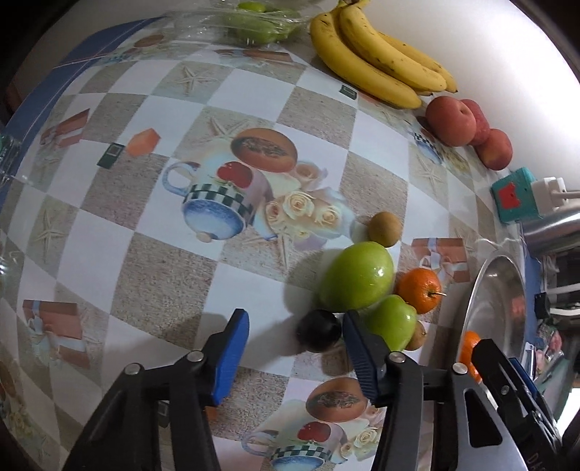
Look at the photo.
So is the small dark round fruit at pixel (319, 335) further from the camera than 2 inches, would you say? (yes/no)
Yes
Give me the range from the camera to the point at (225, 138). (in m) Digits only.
0.153
